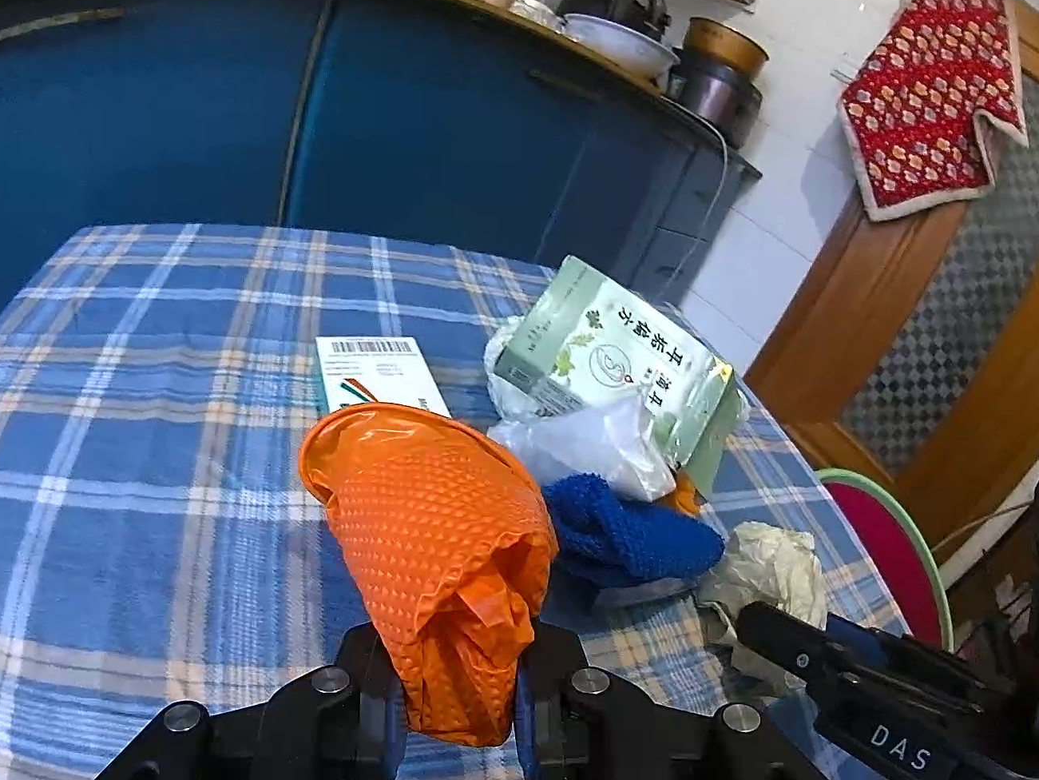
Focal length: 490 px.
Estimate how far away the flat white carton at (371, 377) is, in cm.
21.4
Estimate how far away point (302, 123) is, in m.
0.415
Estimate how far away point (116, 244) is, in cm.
27.0
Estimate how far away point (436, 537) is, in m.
0.084
